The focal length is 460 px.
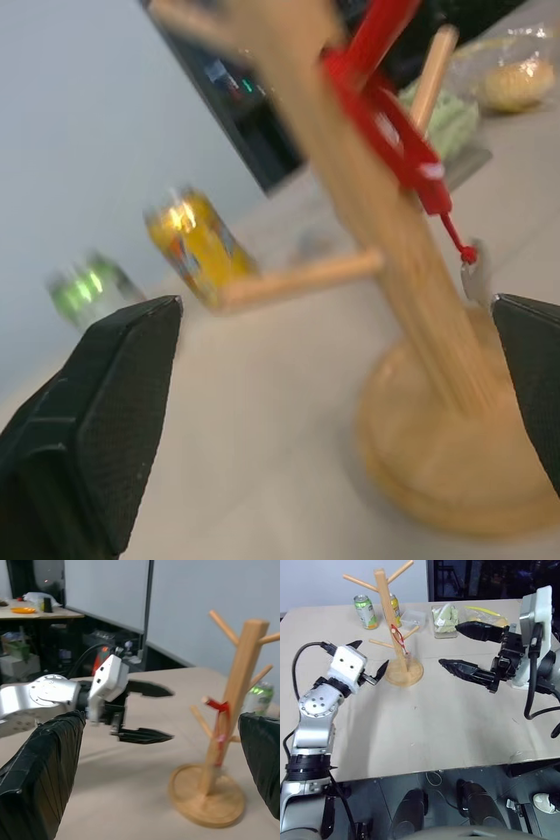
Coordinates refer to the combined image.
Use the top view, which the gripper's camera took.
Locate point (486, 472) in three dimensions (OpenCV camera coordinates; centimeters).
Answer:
(8.3, 7.8, 18.2)

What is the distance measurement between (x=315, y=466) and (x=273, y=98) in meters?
0.190

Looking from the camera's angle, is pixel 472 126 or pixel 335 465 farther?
pixel 472 126

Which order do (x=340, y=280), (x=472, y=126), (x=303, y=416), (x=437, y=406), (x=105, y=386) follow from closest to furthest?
(x=105, y=386)
(x=340, y=280)
(x=437, y=406)
(x=303, y=416)
(x=472, y=126)

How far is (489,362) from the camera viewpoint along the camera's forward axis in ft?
0.697

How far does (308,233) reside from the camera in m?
0.467

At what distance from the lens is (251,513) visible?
246 mm

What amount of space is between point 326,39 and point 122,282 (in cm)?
29.4

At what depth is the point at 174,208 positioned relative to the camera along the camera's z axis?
1.270ft

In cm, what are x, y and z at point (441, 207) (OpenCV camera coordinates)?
(5.8, -2.6, 16.3)

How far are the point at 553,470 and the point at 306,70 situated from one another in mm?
118

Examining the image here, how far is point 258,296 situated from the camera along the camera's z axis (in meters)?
0.150

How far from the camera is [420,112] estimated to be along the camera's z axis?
177 mm

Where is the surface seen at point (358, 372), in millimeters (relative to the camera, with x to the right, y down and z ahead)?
(49, 57, 282)

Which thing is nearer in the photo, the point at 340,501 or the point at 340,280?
the point at 340,280

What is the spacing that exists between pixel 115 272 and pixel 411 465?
28.2 centimetres

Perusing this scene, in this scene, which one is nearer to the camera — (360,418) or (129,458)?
(129,458)

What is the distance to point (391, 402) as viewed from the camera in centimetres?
23.9

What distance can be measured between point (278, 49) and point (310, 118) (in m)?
0.022

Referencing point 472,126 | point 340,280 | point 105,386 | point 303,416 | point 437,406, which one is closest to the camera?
point 105,386

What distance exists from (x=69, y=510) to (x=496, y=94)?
50.6 centimetres

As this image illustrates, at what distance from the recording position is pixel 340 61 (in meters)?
0.132

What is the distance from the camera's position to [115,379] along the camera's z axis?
68mm
